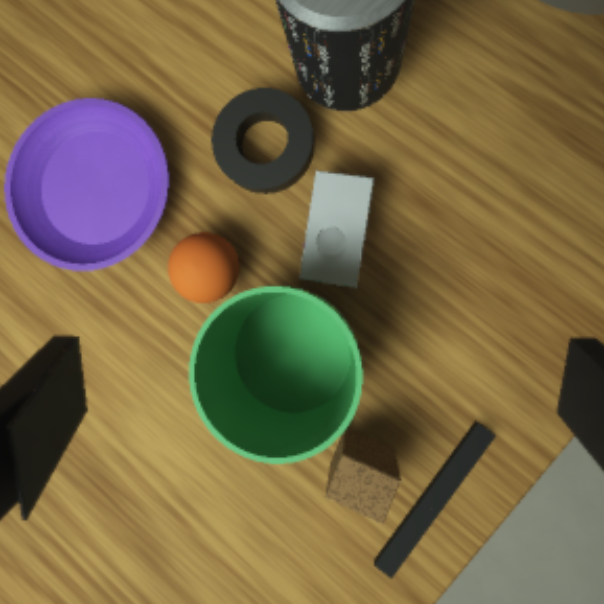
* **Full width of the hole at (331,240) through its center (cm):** 1.7cm
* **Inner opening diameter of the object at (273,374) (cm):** 7.9cm
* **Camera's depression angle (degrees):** 84°
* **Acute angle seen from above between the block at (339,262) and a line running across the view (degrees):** 81°
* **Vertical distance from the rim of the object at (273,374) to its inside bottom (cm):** 7.7cm
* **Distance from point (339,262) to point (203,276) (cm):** 7.8cm
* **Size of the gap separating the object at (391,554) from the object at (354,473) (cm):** 2.2cm
